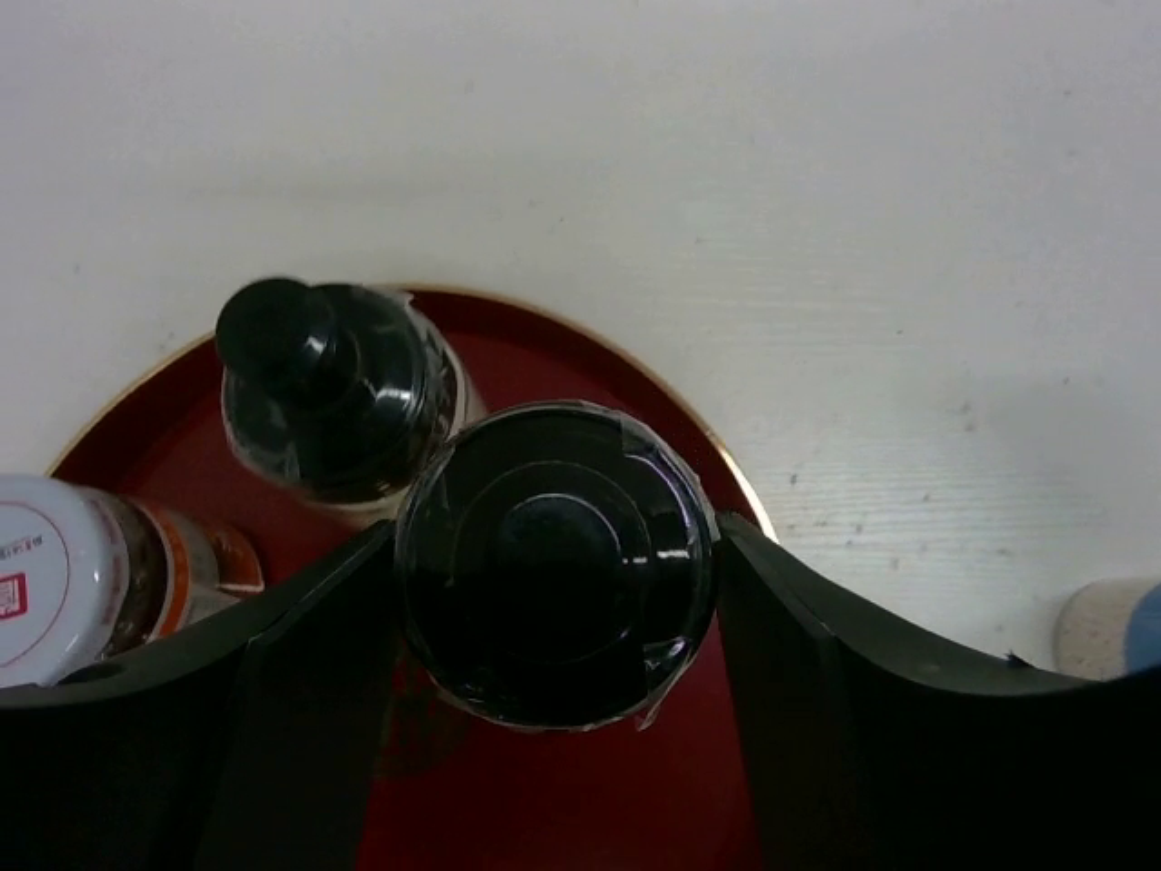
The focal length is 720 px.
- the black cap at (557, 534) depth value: 118 mm
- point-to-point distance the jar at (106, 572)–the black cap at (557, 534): 141 mm
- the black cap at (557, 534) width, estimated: 54 mm
